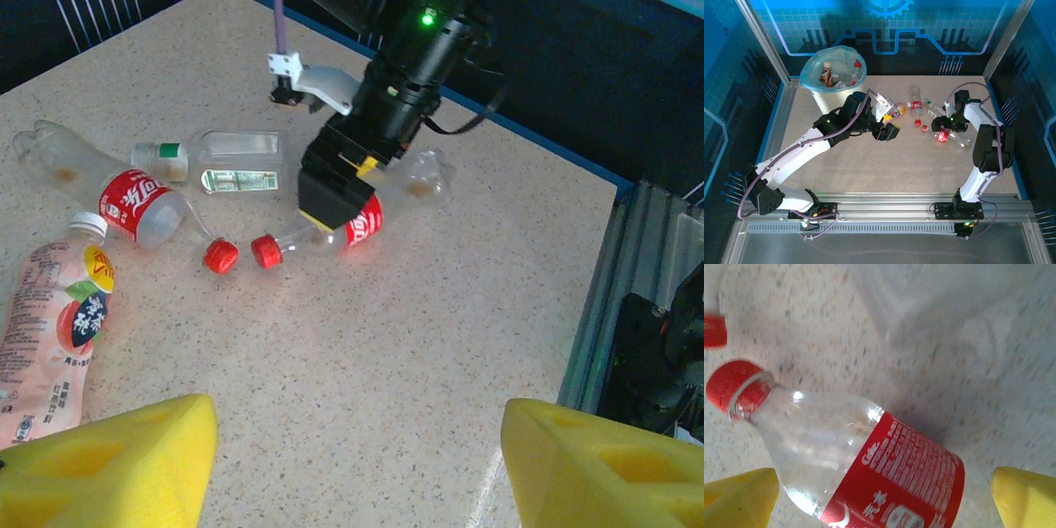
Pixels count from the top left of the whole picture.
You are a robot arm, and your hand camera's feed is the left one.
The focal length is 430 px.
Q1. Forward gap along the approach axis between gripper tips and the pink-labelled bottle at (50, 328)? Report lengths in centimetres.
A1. 18.6 cm.

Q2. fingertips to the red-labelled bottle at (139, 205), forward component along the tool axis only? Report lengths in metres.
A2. 0.293 m.

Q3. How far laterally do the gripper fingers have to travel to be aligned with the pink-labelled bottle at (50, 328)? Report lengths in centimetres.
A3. Left by 22.9 cm.

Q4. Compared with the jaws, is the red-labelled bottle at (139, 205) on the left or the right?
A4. Left.

